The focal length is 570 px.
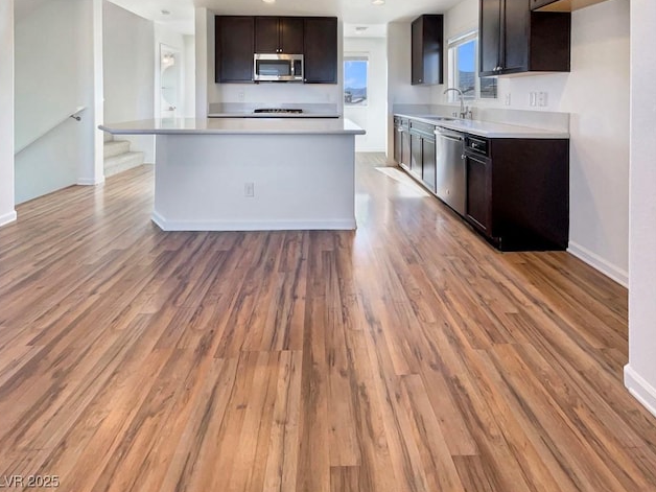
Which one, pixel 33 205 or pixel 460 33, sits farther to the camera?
pixel 460 33

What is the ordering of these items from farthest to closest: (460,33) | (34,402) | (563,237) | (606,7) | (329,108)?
(329,108)
(460,33)
(563,237)
(606,7)
(34,402)

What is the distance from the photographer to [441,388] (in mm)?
2115

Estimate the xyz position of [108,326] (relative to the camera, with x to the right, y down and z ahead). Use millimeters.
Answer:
(-1045, 382, 2708)

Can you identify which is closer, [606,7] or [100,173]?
[606,7]

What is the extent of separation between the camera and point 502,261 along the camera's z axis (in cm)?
396

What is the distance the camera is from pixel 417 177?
289 inches

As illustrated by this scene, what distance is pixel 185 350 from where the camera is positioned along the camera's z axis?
245 centimetres

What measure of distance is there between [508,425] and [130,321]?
1820 millimetres

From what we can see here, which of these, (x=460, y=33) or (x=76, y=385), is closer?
(x=76, y=385)

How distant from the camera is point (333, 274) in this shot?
363 cm

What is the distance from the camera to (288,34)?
8.02m

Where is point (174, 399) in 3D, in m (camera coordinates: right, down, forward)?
(-0.54, 0.55, 2.03)

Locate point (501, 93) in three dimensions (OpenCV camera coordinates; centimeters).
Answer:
(169, -148, 553)

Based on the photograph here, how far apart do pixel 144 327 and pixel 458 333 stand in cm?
148

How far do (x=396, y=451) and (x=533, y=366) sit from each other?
0.87 m

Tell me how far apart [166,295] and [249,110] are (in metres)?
5.68

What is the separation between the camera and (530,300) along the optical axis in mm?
3138

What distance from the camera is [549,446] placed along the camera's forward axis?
174 cm

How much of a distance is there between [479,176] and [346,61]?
7884mm

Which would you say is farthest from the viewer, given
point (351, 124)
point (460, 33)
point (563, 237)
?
point (460, 33)

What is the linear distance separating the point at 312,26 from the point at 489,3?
3.64 m

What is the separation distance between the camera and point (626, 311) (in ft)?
9.67
